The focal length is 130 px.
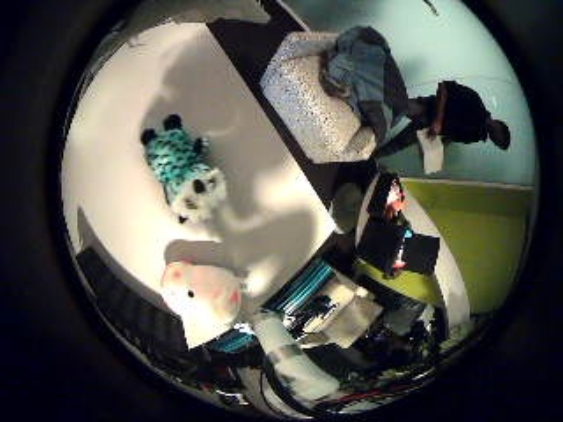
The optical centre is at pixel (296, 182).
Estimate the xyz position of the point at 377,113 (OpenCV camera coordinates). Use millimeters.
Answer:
(520, -430, 739)

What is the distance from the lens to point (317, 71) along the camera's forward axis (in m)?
0.683

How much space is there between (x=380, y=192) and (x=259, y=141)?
0.965 metres

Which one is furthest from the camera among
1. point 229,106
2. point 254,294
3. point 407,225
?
point 407,225

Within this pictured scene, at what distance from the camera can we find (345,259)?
5.220 ft

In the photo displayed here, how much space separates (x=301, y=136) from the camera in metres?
0.952

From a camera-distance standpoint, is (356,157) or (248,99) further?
(356,157)

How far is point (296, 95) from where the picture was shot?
0.688m

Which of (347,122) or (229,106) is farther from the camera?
(347,122)

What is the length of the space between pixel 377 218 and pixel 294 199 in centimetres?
88.1

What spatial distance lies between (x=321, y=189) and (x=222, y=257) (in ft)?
3.840

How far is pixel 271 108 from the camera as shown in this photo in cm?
102.1

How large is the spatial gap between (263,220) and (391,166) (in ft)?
6.788

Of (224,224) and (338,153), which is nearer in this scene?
(224,224)

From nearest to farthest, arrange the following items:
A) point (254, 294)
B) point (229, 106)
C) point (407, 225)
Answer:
point (229, 106) → point (254, 294) → point (407, 225)

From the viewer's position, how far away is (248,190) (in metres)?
0.225

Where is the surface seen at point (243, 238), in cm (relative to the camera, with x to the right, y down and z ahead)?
(-10.2, 11.1, 22.0)

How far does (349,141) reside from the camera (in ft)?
2.730

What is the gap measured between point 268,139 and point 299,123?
0.691 meters

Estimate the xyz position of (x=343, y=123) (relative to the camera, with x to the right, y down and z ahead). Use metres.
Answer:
(0.294, -0.354, 0.800)

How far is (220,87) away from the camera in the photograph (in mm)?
186

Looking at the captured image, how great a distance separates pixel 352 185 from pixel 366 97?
1.005 metres

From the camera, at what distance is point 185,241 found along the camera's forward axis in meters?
0.165
